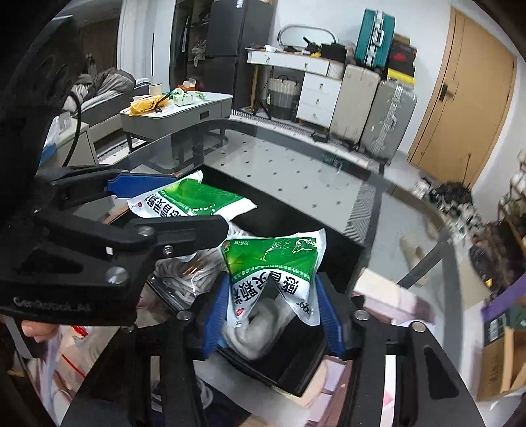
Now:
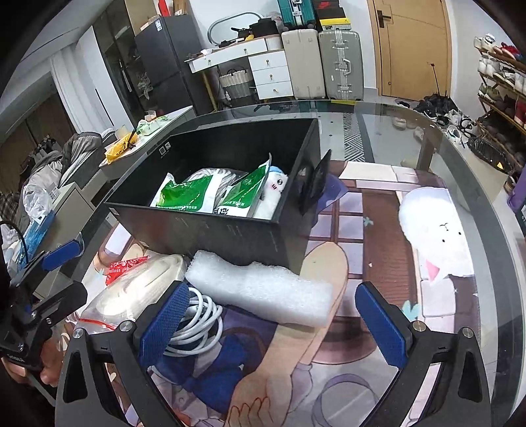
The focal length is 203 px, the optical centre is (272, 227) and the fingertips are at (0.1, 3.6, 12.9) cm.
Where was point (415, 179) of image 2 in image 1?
[413, 310]
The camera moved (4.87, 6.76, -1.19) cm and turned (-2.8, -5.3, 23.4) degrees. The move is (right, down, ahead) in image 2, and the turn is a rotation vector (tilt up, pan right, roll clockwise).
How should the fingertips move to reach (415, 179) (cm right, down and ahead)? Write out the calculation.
Same point in image 1: (413, 310)
Lens distortion: too large to triangulate
Estimated depth ≈ 18.8 cm
Right of the camera ≈ 16.6 cm
Down from the camera ≈ -5.6 cm
From the fingertips = (right, down, depth) − fingertips = (16.6, -5.6, 18.8) − (0.1, 3.6, 12.9) = (16.5, -9.2, 5.9) cm
Between the fingers? no
